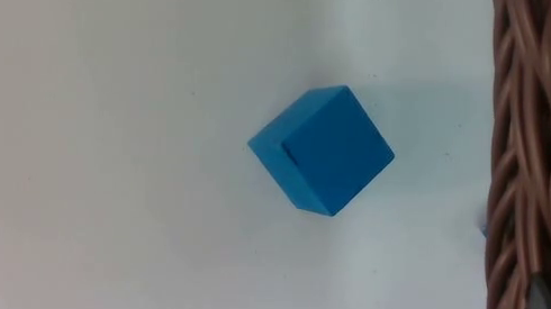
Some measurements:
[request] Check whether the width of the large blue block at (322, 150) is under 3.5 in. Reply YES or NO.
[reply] YES
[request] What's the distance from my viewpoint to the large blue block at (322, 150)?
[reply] 35.1 cm
